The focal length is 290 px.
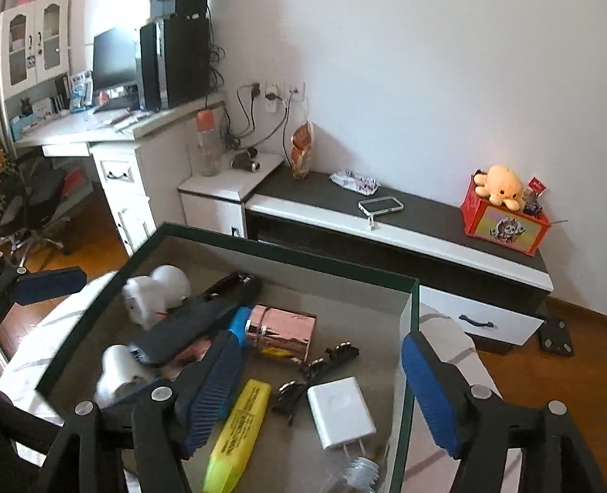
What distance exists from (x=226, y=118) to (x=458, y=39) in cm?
101.4

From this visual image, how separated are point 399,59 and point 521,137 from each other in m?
0.55

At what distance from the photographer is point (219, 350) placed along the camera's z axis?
96 millimetres

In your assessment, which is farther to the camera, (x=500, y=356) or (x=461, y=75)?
(x=500, y=356)

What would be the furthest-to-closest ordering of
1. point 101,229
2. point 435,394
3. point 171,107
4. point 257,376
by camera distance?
point 101,229
point 171,107
point 257,376
point 435,394

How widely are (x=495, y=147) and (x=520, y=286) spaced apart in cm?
54.6

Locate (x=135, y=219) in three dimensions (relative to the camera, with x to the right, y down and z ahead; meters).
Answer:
(-0.665, -0.113, 1.011)

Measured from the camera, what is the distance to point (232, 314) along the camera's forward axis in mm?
252

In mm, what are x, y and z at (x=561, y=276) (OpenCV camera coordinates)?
(1324, 133, 1051)

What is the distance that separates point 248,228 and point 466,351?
0.93 m

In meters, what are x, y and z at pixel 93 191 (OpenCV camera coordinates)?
(-1.710, -0.470, 1.883)

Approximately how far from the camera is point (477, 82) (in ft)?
2.57

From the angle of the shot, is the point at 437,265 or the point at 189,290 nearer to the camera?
the point at 189,290

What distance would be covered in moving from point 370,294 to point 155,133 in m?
0.93

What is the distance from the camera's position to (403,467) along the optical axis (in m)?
0.13

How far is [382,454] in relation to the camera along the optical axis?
0.560 feet

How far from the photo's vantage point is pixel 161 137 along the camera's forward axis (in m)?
0.88

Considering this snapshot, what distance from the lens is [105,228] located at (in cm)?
152.3

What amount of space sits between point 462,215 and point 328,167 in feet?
1.96

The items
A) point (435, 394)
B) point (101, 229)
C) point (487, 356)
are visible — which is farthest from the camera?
point (101, 229)

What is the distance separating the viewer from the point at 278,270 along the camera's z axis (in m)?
0.29

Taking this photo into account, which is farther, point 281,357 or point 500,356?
point 500,356

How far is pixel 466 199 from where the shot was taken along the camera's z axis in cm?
101.3
